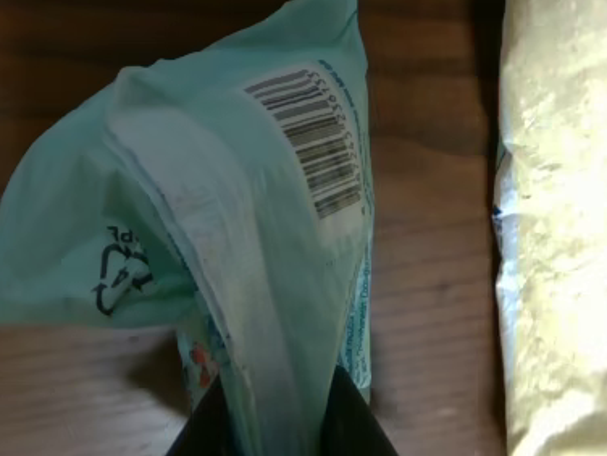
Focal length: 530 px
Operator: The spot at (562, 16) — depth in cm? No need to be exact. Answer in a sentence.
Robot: I'd estimate 11cm.
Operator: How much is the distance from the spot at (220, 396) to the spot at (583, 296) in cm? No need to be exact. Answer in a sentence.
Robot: It's about 10cm.
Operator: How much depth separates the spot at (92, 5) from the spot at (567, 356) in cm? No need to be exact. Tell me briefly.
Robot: 5cm more distance.
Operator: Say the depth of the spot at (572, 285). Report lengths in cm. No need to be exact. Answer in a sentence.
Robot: It's about 13cm away.
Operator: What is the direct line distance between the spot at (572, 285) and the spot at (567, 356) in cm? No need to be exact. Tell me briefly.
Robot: Roughly 2cm in a straight line.
